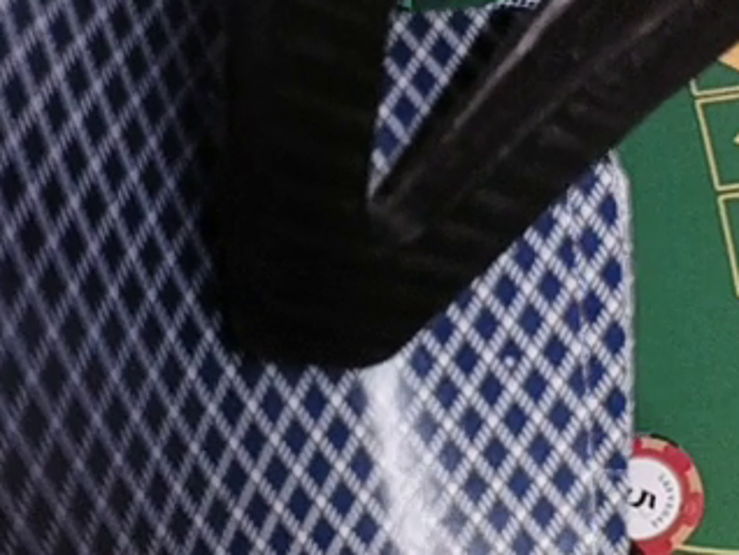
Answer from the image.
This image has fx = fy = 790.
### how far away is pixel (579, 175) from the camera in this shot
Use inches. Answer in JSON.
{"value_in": 3}

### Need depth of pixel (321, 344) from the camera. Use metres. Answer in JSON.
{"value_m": 0.07}

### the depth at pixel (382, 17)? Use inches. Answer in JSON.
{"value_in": 2}

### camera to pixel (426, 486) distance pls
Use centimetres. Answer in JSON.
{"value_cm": 6}

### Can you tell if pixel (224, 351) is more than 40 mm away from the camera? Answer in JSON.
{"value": true}

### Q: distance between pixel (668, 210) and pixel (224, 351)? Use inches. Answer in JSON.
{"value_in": 11}

